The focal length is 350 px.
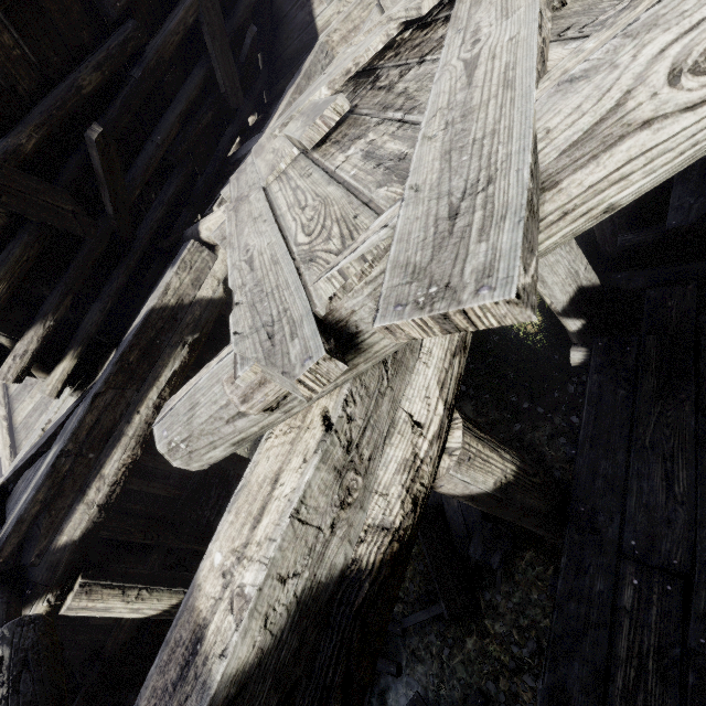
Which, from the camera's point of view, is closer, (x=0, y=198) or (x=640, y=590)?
(x=640, y=590)

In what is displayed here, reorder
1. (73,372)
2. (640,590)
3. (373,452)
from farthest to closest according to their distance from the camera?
(73,372)
(640,590)
(373,452)

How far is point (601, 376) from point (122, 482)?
5.65 m

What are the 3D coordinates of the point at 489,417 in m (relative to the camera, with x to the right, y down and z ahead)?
(2.63, 1.25, 6.82)

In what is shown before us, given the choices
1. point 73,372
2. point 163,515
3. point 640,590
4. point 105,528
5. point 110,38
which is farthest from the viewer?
point 163,515

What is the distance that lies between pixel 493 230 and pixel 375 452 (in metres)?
1.14

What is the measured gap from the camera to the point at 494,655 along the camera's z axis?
574cm

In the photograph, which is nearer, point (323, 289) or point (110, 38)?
point (323, 289)

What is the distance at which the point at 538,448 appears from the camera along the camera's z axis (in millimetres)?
6086

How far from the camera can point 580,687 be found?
8.88ft

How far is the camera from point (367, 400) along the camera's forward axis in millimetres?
1599

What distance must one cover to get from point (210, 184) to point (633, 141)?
713cm

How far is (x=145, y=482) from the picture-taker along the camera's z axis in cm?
700

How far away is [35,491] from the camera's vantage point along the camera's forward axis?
386 cm

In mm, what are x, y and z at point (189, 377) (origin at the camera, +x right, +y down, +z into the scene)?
(-3477, 527, 7492)

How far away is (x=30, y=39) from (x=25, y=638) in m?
4.92

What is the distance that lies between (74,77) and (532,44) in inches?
179

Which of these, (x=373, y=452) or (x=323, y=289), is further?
(x=373, y=452)

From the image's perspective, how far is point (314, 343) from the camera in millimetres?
1060

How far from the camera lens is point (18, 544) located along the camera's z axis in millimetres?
3766

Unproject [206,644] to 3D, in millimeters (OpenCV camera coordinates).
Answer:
(-528, 1055, 1276)

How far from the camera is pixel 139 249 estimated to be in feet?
17.5

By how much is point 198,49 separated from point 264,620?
710 centimetres
